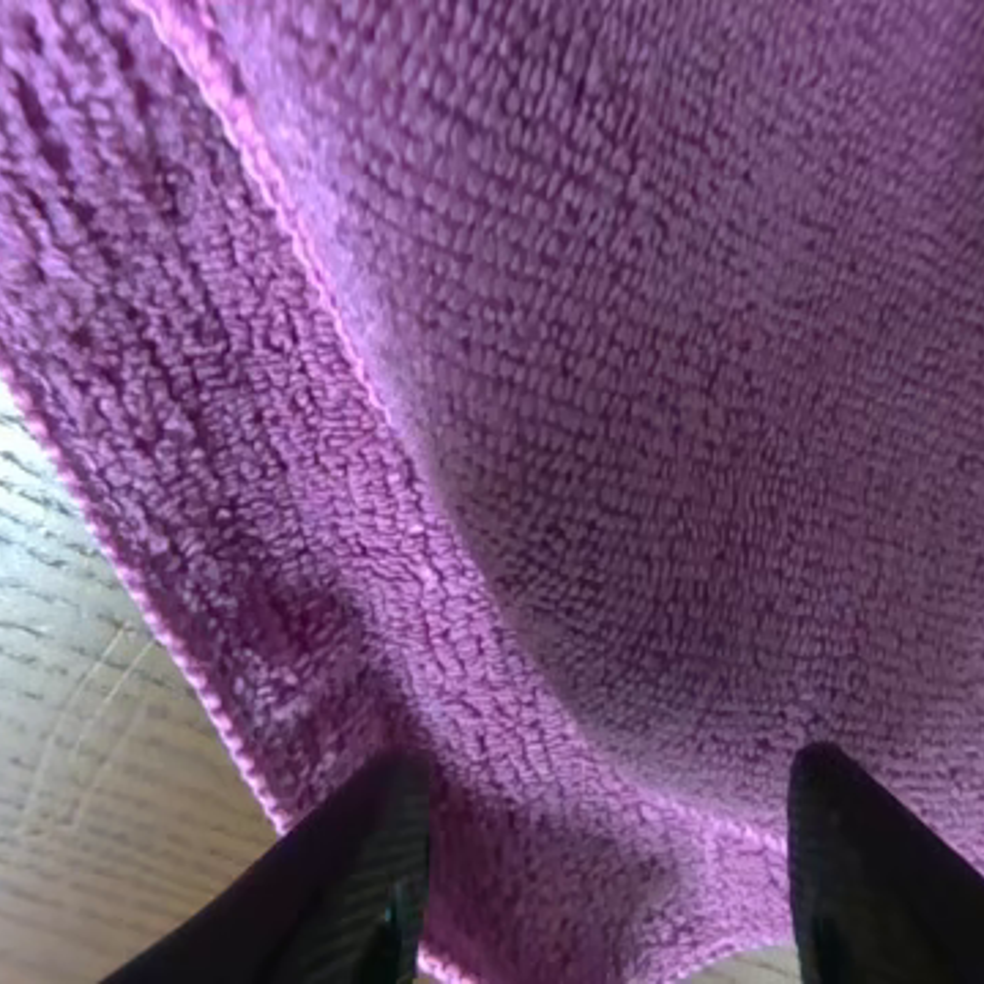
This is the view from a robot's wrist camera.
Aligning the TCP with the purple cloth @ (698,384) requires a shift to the right.
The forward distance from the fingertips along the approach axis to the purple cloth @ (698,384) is 1.5 centimeters.
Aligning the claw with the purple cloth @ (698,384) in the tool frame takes 1.0 centimeters to the right and 4.3 centimeters up.
